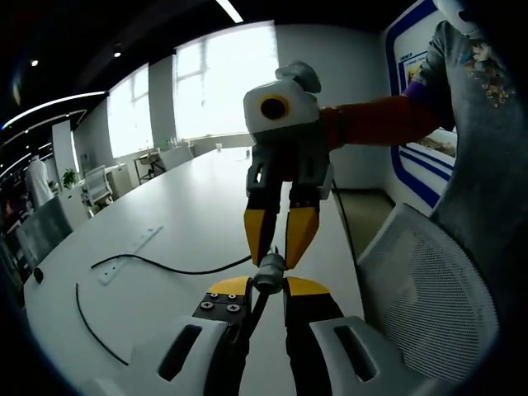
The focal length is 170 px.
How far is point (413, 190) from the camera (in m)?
1.414
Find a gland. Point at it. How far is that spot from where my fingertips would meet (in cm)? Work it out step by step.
Where the fingertips would meet: pixel (272, 281), depth ~ 11.6 cm
Gland: pixel (270, 273), depth ~ 10.9 cm
Ahead = object depth - fingertip depth = 10.9 - 11.6 = -0.7 cm
Right of the fingertips ~ -0.2 cm
Down from the fingertips ~ -0.9 cm
Distance = sqrt(ahead**2 + right**2 + down**2) = sqrt((-0.7)**2 + (-0.2)**2 + (-0.9)**2) = 1.2 cm
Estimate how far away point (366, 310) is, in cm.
24.1
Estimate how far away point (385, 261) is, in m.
0.257
